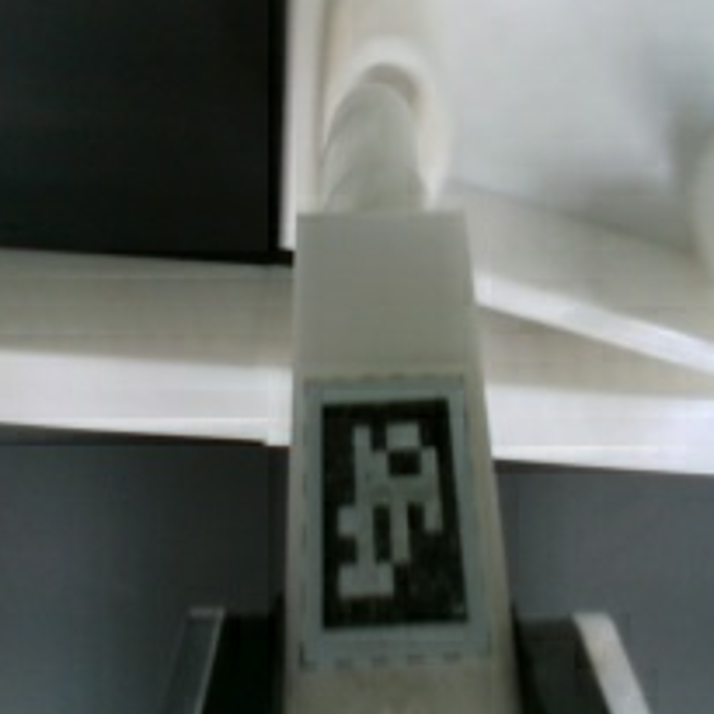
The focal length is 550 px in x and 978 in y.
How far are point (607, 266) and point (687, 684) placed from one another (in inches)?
7.94

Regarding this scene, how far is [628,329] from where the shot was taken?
0.163m

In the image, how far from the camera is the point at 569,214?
179mm

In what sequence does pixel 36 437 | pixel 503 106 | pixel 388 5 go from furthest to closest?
pixel 36 437 > pixel 503 106 > pixel 388 5

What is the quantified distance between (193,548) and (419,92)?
7.36 inches

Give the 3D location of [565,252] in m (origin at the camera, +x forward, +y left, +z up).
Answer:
(0.171, -0.065, 0.018)

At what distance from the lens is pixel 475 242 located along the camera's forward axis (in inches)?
6.51

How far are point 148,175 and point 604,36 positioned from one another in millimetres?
144

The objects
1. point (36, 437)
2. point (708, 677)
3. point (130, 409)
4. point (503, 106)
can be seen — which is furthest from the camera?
point (708, 677)

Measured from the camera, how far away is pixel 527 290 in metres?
0.160

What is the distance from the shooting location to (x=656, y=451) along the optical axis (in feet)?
0.597

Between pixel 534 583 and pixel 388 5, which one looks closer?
pixel 388 5

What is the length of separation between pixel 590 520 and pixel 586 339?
3.39 inches

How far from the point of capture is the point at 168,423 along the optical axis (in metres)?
0.187

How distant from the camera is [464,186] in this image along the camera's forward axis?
17.6 centimetres

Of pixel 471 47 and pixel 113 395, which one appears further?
pixel 113 395

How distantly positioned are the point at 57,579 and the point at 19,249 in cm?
12.8

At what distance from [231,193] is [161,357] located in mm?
38

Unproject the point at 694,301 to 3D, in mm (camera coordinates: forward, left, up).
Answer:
(169, -103, 10)

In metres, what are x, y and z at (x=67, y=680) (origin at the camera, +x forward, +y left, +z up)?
(0.329, 0.172, -0.109)

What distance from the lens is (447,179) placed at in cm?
17.6

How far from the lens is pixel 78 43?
167mm

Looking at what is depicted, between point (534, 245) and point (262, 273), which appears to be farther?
point (262, 273)
